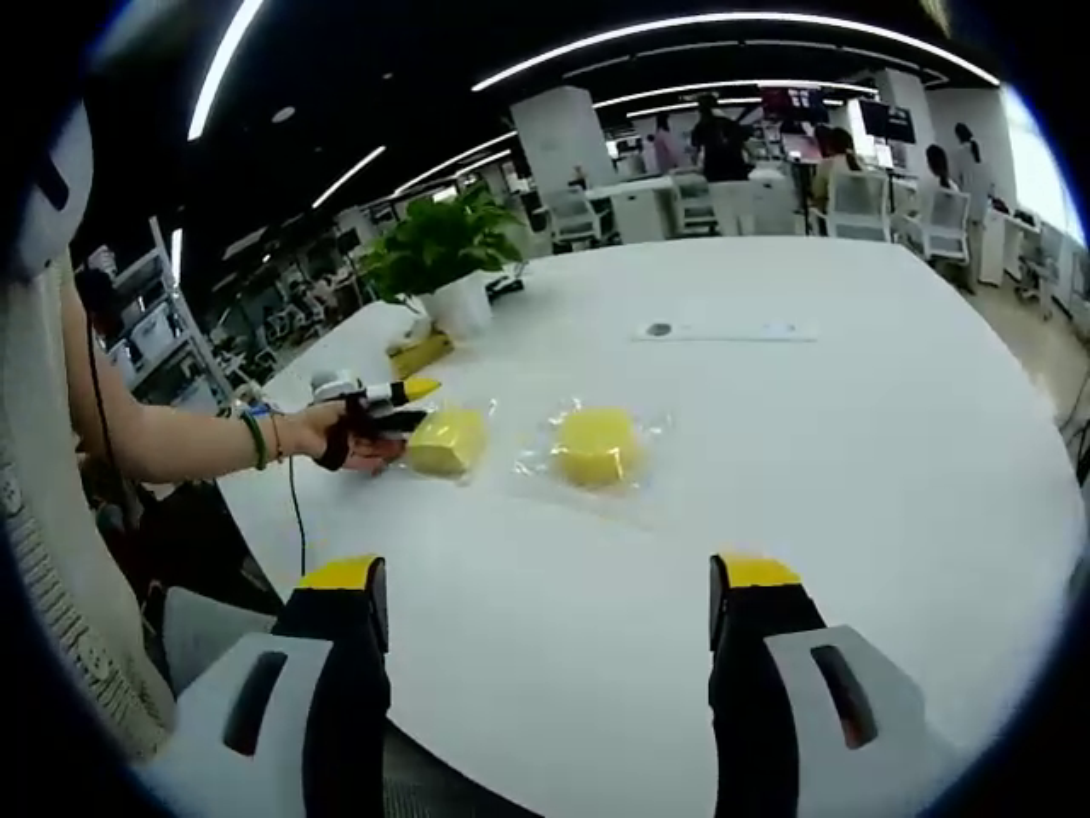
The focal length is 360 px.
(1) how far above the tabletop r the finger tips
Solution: The drop is 15.2 cm.
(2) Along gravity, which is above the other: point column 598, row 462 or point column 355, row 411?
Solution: Point column 355, row 411 is higher.
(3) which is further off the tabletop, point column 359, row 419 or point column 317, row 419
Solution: It's point column 317, row 419.
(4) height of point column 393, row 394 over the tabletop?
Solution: It's 8.7 cm up.
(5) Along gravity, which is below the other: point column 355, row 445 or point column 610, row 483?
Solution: Point column 610, row 483 is lower.
